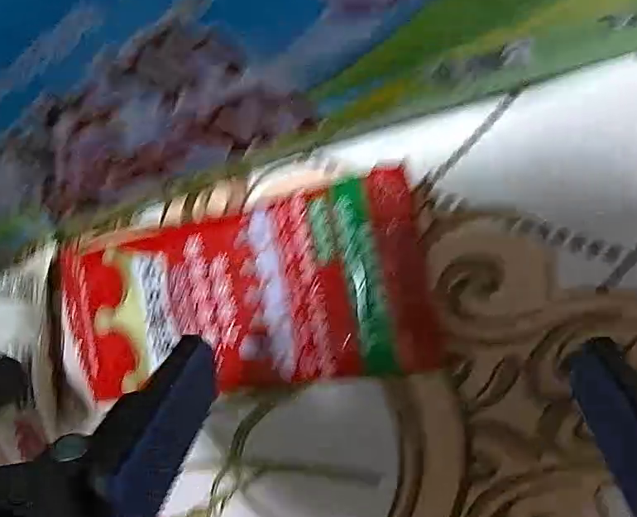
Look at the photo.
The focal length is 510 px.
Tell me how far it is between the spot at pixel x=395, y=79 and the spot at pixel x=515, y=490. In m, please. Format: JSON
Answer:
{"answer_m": 0.112}
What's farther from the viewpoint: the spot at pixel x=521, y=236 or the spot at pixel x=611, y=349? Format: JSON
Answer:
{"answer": "spot at pixel x=521, y=236"}
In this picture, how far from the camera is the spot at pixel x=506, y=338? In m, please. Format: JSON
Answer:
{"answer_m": 0.122}
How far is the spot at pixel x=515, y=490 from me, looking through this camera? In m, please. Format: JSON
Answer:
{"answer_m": 0.121}
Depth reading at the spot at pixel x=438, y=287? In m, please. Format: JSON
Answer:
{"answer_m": 0.131}
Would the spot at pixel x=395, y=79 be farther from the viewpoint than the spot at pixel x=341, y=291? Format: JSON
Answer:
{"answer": false}
